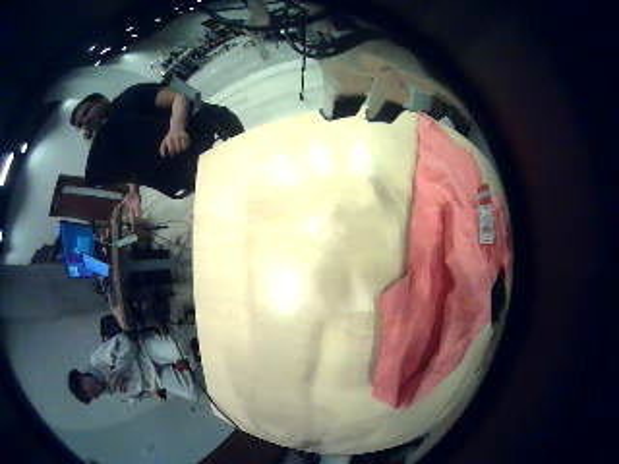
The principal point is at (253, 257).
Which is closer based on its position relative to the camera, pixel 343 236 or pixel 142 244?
pixel 343 236

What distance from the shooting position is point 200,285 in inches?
11.44

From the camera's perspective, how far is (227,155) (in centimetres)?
25.0

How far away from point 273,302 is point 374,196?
0.650 ft

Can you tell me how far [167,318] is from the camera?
178.2cm

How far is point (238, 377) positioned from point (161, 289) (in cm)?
198.3

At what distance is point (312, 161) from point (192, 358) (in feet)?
5.15

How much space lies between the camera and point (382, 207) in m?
0.13

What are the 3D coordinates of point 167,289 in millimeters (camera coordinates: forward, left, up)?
(1818, 1199, -448)

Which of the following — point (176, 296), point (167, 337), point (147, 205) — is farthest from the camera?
point (147, 205)

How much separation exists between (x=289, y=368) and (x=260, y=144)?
0.38m

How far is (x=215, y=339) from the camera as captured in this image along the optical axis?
0.901 ft

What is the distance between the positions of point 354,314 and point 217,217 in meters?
0.27

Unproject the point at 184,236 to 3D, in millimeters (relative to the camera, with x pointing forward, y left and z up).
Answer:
(1602, 807, 240)

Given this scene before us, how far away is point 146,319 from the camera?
155.8 centimetres

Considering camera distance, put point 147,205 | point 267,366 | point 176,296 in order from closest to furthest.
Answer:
point 267,366 → point 176,296 → point 147,205

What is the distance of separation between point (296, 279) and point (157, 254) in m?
2.01

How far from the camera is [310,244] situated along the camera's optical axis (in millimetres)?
179

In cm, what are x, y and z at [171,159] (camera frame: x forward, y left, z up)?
(54.1, 38.6, 46.2)

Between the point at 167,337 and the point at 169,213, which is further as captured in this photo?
the point at 169,213

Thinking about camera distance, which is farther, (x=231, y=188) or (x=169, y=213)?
(x=169, y=213)

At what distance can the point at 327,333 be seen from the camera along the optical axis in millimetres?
167

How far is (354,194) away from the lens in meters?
0.15
